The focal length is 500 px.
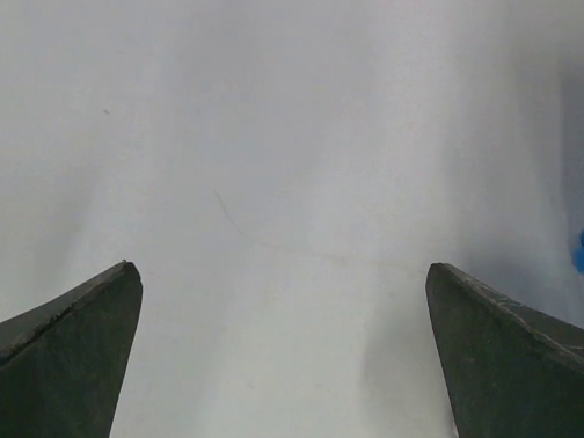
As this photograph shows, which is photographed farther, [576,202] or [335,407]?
[576,202]

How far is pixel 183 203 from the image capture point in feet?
1.041

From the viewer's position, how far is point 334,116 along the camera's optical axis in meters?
0.357

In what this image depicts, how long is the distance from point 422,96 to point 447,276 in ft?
0.902

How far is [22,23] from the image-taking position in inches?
13.44

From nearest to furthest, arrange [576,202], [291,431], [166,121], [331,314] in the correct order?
[291,431], [331,314], [166,121], [576,202]

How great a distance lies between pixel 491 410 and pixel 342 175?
25.0 cm

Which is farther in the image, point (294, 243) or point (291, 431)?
point (294, 243)

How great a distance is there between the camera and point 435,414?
29.8 cm

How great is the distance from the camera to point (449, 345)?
5.10 inches

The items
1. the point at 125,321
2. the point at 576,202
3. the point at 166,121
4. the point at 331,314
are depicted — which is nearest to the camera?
the point at 125,321

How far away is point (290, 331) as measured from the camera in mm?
301

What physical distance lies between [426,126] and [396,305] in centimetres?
13.7

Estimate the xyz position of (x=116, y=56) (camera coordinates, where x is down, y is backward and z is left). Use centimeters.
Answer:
(-11.4, -34.5, 12.3)

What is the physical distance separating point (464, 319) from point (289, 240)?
0.208m

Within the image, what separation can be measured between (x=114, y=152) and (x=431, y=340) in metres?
0.235

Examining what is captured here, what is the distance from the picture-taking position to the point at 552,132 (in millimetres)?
386

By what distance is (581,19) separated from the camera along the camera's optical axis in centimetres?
43.3

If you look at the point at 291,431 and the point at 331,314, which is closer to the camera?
the point at 291,431

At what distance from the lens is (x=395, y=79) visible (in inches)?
14.86

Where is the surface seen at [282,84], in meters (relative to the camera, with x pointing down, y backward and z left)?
(-0.098, -0.360, 0.007)

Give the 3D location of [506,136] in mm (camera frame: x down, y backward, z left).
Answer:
(-63, -377, -163)

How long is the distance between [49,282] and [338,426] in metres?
0.187
